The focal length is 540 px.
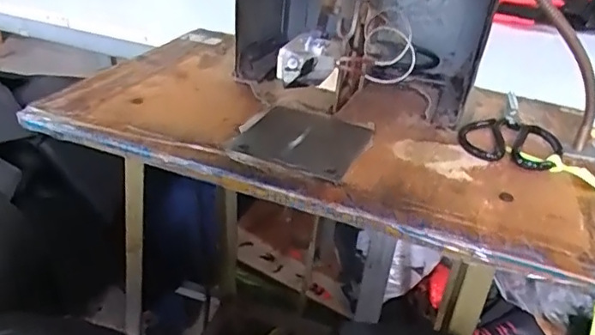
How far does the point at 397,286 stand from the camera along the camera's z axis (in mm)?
1136

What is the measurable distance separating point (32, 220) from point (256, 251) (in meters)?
0.650

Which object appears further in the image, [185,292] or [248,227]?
[248,227]

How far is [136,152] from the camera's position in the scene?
550mm

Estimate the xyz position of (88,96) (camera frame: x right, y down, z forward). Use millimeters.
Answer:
(-244, -83, 636)

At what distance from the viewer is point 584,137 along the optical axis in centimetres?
62.2

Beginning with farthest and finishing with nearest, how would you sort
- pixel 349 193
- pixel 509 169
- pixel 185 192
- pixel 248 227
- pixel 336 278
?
pixel 248 227 > pixel 336 278 > pixel 185 192 > pixel 509 169 > pixel 349 193

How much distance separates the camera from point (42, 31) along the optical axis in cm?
108.7

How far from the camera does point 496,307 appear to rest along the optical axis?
3.823 feet

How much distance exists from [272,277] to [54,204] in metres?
0.517

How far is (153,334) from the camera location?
1321 millimetres

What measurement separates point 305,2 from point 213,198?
1.526 ft

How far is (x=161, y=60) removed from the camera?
778 mm

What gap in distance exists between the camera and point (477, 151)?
60.3 centimetres

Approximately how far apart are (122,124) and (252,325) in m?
0.738

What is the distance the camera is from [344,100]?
0.698m

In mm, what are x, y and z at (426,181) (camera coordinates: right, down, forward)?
(127, 14, 538)

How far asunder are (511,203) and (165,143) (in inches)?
13.86

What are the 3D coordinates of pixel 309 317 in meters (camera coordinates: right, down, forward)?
(0.027, 0.328, 1.196)

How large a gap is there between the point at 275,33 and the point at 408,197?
1.278 feet

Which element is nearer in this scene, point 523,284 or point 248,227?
point 523,284

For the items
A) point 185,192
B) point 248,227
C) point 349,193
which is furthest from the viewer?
point 248,227

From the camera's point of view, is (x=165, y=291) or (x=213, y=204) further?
(x=165, y=291)
